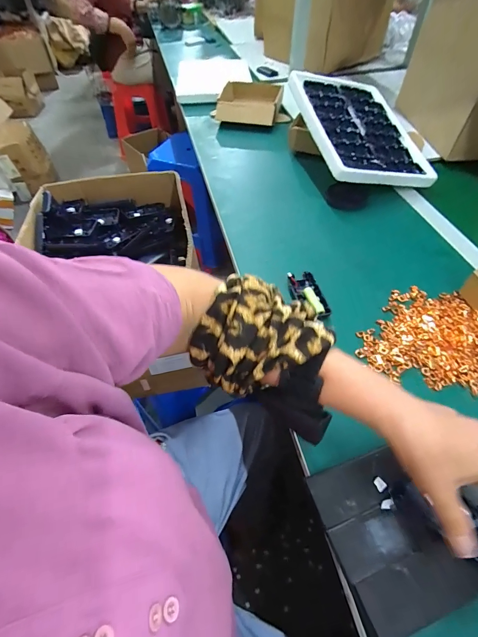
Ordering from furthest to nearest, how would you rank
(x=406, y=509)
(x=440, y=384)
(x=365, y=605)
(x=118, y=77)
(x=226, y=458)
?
1. (x=118, y=77)
2. (x=226, y=458)
3. (x=440, y=384)
4. (x=406, y=509)
5. (x=365, y=605)

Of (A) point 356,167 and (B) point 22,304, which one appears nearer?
(B) point 22,304

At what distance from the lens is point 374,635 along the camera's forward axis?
0.27 meters

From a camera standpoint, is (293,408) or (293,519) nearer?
(293,408)

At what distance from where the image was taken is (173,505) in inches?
9.21

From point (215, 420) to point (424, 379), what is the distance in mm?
382

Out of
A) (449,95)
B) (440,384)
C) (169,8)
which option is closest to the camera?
(440,384)

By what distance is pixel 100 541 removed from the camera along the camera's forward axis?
0.17 metres

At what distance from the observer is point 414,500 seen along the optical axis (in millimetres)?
309

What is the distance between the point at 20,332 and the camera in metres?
0.18

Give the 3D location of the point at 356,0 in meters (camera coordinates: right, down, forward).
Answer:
(0.352, -0.957, 0.942)

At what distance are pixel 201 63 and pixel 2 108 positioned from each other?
1533 millimetres

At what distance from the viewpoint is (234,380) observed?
279 mm

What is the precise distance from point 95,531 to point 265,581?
3.015 feet

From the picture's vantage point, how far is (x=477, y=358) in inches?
16.81

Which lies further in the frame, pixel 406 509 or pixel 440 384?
pixel 440 384

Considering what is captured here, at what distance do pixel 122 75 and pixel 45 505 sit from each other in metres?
2.80

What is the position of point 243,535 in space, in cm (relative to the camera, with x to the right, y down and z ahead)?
(1.3, 62.1, 89.5)

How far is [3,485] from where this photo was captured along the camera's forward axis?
5.76 inches

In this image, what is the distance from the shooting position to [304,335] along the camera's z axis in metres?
0.27

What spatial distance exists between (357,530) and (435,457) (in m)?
0.13

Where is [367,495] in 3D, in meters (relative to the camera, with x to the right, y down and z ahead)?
(0.130, 0.178, 0.316)

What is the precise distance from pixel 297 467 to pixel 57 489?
34.47 inches
